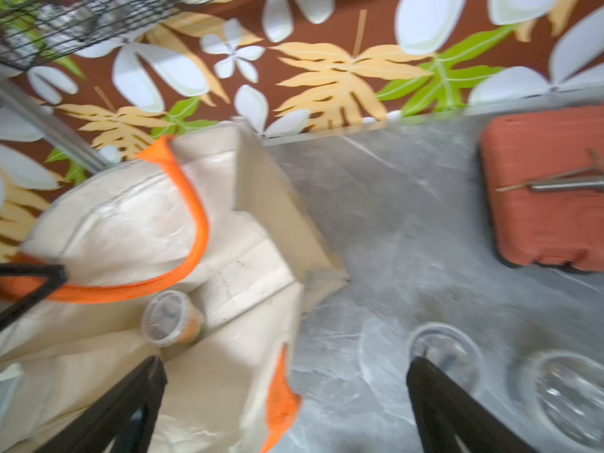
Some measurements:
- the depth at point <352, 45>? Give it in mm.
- The depth is 394 mm.
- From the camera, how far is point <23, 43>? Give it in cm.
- Depth: 40.1 cm.
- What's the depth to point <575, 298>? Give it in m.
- I'd estimate 0.307 m.
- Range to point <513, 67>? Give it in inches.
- That's 16.3 in.
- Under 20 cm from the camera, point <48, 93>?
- no
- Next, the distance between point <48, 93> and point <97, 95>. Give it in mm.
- Looks like 109 mm.
